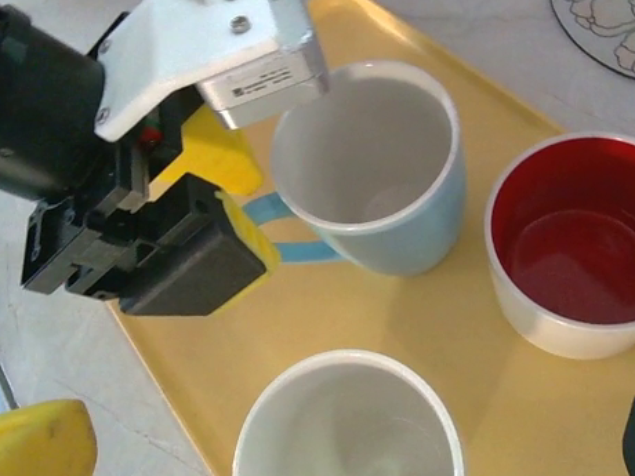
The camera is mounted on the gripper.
Along the horizontal axis of the image, is the yellow tray at [523, 414] left or right of the light blue cup at [372, 166]?
[A] right
[B] left
[A]
The red cup at [599, 226] is fixed in place; which horizontal direction should the white cup at [351, 469] be shifted to reach it?
[A] right
[B] left
[A]
Should the red cup at [599, 226] go down or up in the frame in order to reach the yellow tray at [523, 414]?
[A] down
[B] up
[A]
Does a forward translation of 0.09 m leave the gripper's fingertips short of the point level with the light blue cup at [372, 166]?
[A] No
[B] Yes
[B]
In the wrist camera image, which vertical direction is the light blue cup at [372, 166] from the yellow tray at [523, 414]? Choose down or up.
[A] up
[B] down
[A]
Hey, if I want the gripper to line up with the white cup at [351, 469], should it head down or up in the picture?
[A] up
[B] down
[B]
